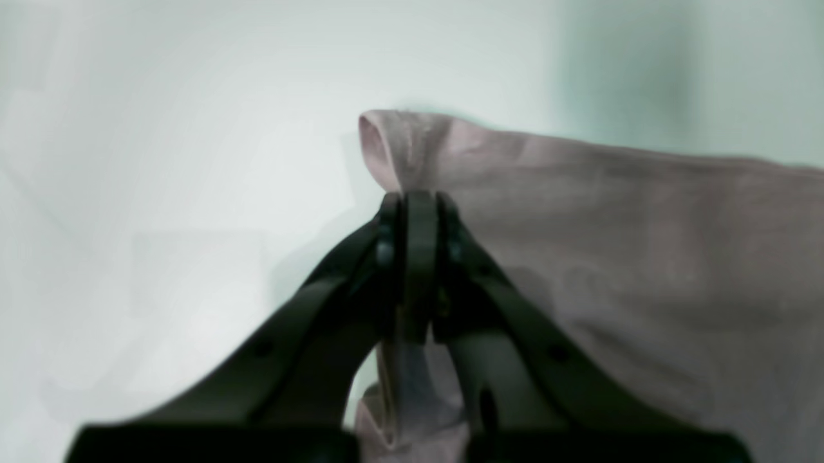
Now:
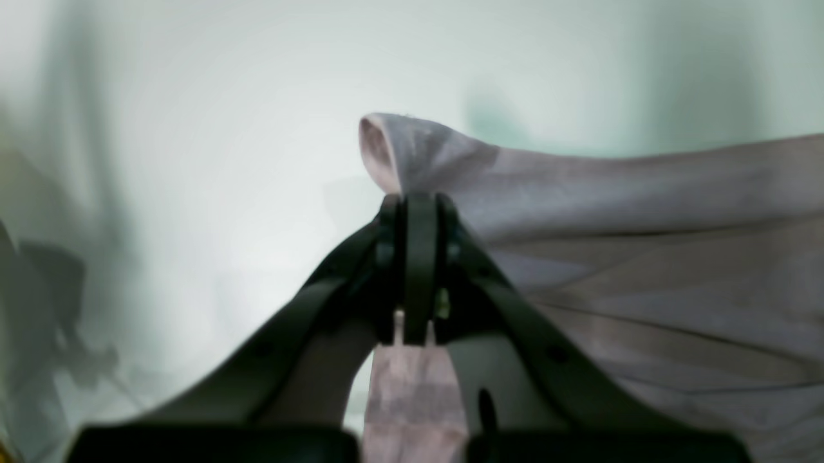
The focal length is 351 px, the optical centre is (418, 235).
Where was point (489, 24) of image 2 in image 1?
[526, 100]
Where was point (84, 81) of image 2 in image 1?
out of view
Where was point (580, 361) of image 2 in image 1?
on the gripper
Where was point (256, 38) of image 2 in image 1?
[201, 70]
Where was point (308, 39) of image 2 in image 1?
[279, 83]
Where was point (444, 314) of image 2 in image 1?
on the gripper
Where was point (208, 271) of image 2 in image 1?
[98, 393]
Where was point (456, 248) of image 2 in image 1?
on the gripper
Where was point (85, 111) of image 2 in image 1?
out of view
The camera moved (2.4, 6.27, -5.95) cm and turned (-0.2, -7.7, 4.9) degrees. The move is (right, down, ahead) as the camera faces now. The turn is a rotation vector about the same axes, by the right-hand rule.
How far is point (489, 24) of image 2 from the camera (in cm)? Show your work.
Match in image 1: (526, 100)
Lens distortion: small
With the camera's turn undone = (526, 100) rotated by (0.2, 7.7, -4.9) degrees = (567, 80)
Disparity in x = 567 - 489 = 78 px
Pixels from centre = 567 - 418 = 149 px
Depth = (focal length · move right - pixels from centre · move ahead) / disparity = (351 · 2.4 - 149 · (-5.95)) / 78 = (842.4 - (-886.55)) / 78 = 1728.95 / 78 = 22.2 cm
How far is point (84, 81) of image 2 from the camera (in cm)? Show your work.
Match in image 1: out of view, so can't triangulate
Depth by eye ≈ 24.4 cm
